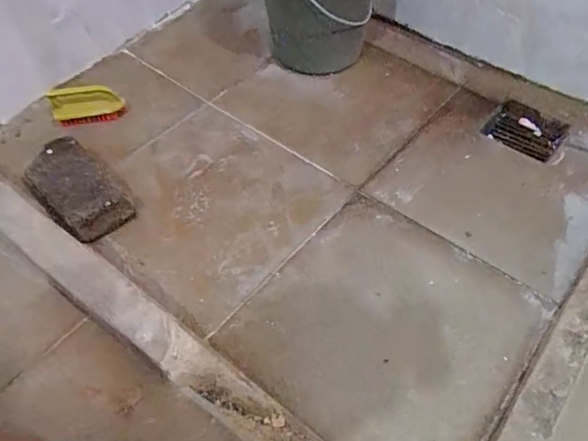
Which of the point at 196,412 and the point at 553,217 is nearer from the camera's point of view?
the point at 196,412

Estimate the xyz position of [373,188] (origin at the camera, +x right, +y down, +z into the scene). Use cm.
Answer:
(14.8, -5.7, 82.8)

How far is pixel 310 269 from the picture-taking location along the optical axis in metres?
0.721

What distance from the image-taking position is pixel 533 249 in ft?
2.365

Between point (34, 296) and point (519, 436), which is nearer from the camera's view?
point (519, 436)

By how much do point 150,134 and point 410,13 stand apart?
24.07 inches

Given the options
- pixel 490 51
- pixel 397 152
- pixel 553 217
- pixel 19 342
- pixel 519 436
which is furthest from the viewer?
pixel 490 51

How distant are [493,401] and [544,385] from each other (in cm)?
7.0

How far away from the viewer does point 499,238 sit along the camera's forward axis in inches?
29.06

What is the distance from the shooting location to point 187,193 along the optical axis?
0.836 metres

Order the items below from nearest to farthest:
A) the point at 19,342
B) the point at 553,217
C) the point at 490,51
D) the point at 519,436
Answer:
1. the point at 519,436
2. the point at 19,342
3. the point at 553,217
4. the point at 490,51

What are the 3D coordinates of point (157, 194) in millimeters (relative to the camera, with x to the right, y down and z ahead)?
(-249, -44, 846)

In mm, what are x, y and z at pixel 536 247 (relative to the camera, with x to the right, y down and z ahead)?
(409, 46, 722)

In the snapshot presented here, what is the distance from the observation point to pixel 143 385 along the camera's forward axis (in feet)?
1.879

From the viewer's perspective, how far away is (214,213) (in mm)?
808

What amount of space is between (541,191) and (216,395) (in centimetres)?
67.4

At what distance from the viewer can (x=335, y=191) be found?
81.6 cm

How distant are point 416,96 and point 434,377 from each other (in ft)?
2.008

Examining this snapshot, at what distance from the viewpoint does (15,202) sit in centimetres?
70.9

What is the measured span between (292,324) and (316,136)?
1.405 ft

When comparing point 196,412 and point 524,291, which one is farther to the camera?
point 524,291

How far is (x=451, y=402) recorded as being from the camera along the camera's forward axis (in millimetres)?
573

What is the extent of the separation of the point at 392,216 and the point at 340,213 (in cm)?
9.4
